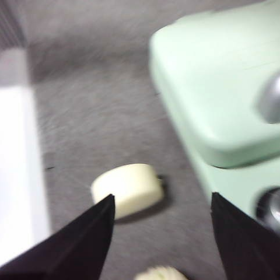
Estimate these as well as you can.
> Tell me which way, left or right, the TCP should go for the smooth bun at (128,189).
From what I can see, left.
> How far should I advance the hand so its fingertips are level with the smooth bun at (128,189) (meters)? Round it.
Approximately 0.09 m.
